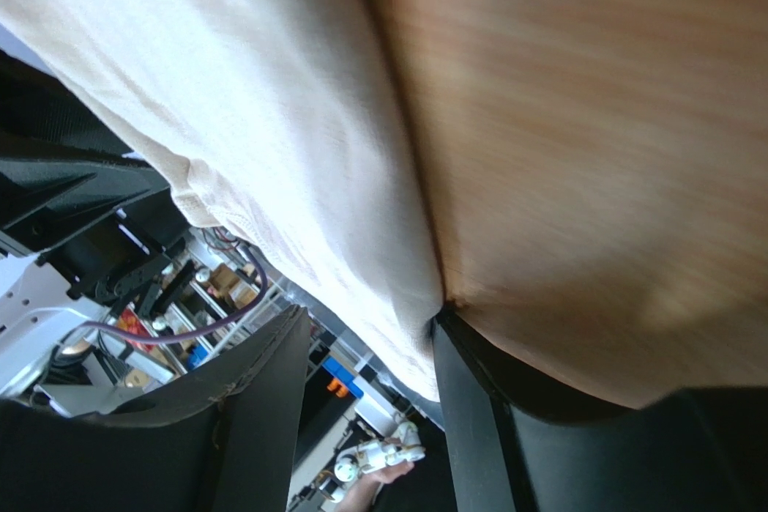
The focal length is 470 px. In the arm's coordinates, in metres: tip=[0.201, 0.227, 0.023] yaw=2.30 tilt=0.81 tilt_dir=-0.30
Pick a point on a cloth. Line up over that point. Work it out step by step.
Cloth: pixel (239, 86)
Going straight down, the gripper lands at: (377, 307)
Error right in the image ~ -0.047 m
Error up in the image ~ 0.062 m
Image right, in the arm's axes = (cos(yaw), sin(yaw)) = (cos(2.30), sin(2.30)) = (-0.666, 0.746)
Image up, in the arm's axes = (-sin(yaw), cos(yaw)) = (-0.746, -0.666)
Move = error right * image right + error up * image up = -0.047 * (-0.666, 0.746) + 0.062 * (-0.746, -0.666) = (-0.015, -0.076) m
Target = tip + move = (0.201, 0.227) + (-0.015, -0.076) = (0.186, 0.151) m
Distance to move = sqrt((-0.015)**2 + (-0.076)**2) = 0.077 m
Lined up before moving (within 0.02 m)? 0.077 >= 0.02, so no
